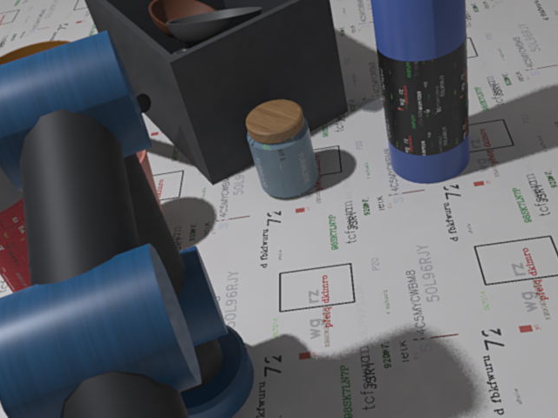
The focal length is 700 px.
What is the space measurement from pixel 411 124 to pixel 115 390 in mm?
484

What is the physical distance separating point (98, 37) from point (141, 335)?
0.19m

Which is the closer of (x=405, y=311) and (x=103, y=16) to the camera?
(x=405, y=311)

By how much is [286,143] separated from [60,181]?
397mm

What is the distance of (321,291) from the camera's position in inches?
26.94

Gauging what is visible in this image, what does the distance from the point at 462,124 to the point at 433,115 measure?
0.04 metres

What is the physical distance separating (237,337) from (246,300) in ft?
0.26

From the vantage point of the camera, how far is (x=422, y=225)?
0.72m

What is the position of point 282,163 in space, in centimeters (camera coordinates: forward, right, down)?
(75.4, 0.4, -4.9)

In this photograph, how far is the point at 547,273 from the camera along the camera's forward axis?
645 mm

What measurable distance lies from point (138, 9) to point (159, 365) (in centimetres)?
76.9

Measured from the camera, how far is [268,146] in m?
0.74

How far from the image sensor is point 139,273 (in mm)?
328

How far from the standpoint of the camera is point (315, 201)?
2.563 feet

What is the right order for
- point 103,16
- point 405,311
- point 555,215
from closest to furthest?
1. point 405,311
2. point 555,215
3. point 103,16

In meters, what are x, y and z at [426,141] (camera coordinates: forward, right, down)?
(0.726, 0.153, -0.070)

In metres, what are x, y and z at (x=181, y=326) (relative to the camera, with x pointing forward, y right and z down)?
(0.360, -0.050, 0.060)

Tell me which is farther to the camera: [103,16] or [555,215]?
[103,16]

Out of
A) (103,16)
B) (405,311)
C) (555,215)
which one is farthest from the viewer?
(103,16)

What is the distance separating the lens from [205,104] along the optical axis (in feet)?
2.54

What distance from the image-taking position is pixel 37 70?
39.6cm

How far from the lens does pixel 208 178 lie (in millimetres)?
838
